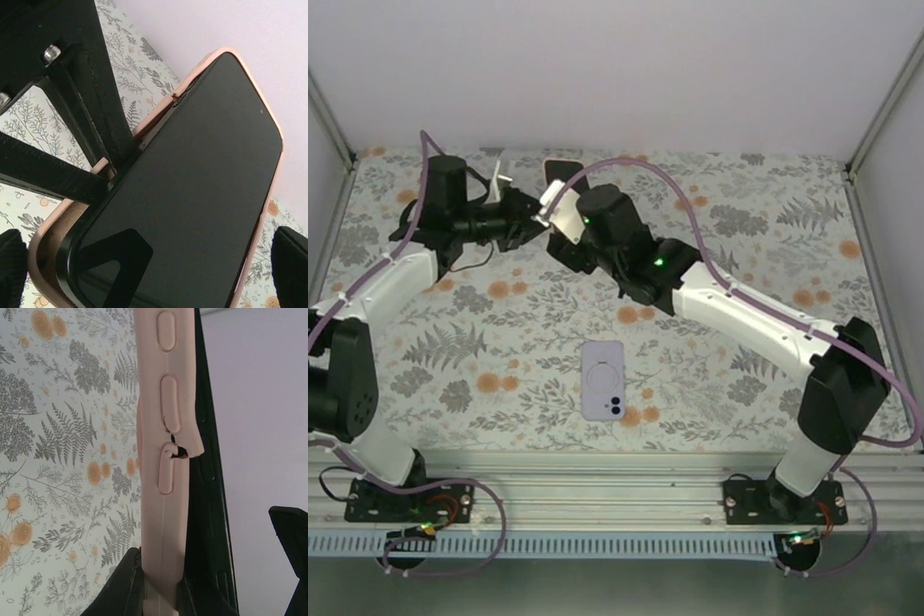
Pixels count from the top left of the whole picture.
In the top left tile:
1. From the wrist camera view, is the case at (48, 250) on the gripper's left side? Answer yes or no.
Yes.
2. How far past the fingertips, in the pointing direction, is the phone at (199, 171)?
40 millimetres more.
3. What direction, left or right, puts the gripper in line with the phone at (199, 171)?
Easy: right.
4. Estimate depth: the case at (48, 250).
95 millimetres, roughly.
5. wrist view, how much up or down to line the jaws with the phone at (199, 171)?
Approximately 3 millimetres up.
